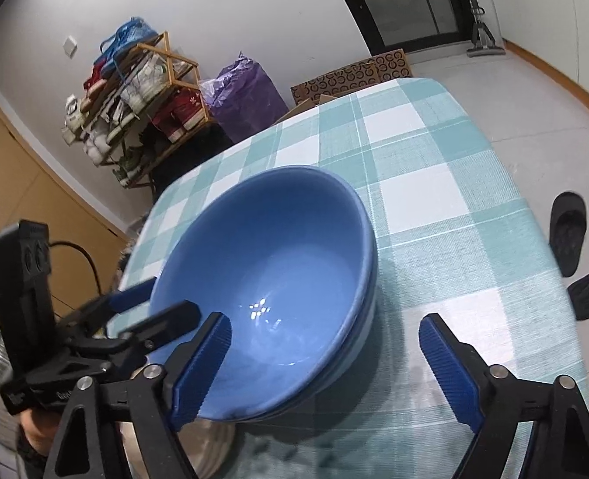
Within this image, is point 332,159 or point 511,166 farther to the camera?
point 511,166

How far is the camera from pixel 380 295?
8.04 inches

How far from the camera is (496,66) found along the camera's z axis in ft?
3.120

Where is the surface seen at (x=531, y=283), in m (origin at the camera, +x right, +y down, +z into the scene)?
(0.171, 0.032, 0.137)

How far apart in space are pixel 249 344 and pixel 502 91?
1.420 metres

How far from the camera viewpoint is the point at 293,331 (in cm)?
19.5

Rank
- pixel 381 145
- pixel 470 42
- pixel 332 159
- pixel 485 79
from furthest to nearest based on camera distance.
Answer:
pixel 470 42
pixel 485 79
pixel 332 159
pixel 381 145

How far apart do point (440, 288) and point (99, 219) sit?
2348 millimetres

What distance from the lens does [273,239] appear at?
228 mm

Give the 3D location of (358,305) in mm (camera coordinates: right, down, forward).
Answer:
(26, 27, 104)

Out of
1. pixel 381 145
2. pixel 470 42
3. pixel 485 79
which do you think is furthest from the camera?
pixel 470 42

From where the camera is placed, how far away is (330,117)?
1.358 feet

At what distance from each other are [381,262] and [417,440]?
14.8cm

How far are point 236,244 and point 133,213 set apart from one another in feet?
6.847

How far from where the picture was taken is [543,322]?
11.8 centimetres

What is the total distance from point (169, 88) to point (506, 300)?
3.637ft

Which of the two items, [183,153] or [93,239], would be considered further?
[93,239]

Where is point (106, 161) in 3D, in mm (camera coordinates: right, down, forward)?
(-1010, -409, 1127)

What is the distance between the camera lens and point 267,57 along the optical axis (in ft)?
2.997

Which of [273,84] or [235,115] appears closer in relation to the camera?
[235,115]

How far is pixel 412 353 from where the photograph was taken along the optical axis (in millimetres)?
164

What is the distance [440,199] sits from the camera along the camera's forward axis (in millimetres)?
222

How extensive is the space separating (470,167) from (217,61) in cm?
110.2
